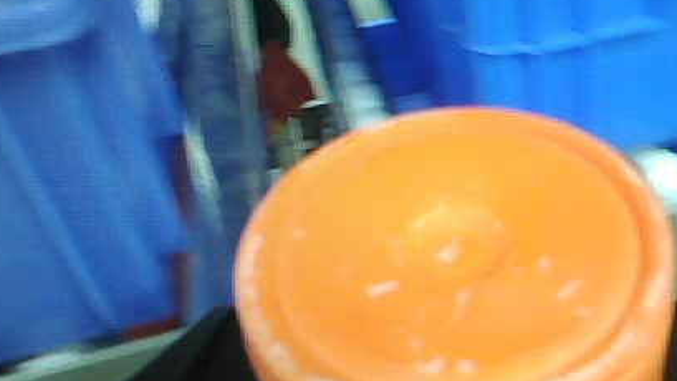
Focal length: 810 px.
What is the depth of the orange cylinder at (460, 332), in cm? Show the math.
Real size ~ 4.4 cm
Endpoints: (242, 332), (671, 332)
Size in the image = 671 - 242 = 429 px
Distance = focal length * real size / size in the image = 810 * 4.4 / 429 = 8.3 cm
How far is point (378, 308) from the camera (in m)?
0.083
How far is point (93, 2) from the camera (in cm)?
30.6
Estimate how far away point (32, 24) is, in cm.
27.5
